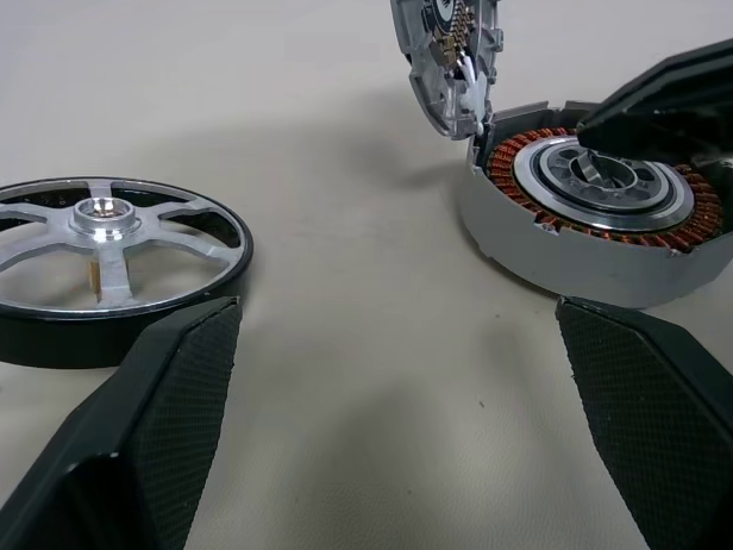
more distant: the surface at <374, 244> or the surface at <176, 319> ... The surface at <374, 244>
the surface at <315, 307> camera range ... 15 centimetres
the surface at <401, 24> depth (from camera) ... 13 centimetres
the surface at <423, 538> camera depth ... 10 centimetres
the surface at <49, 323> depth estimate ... 10 centimetres
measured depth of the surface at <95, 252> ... 13 centimetres
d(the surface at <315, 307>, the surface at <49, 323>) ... 7 centimetres
